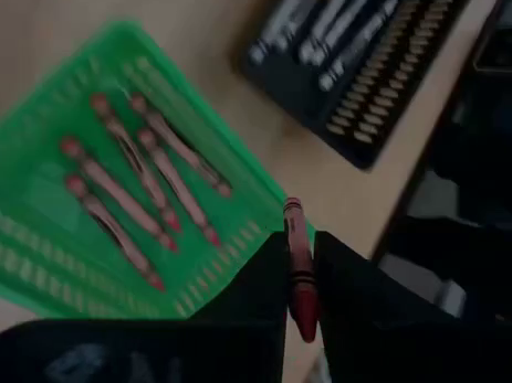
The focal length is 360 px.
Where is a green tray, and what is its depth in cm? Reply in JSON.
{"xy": [6, 230], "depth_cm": 16.5}
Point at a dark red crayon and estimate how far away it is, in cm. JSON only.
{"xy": [303, 301], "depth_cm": 8.3}
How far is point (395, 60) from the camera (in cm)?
24.5
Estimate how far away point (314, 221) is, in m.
0.289
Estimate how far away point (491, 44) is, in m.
0.315
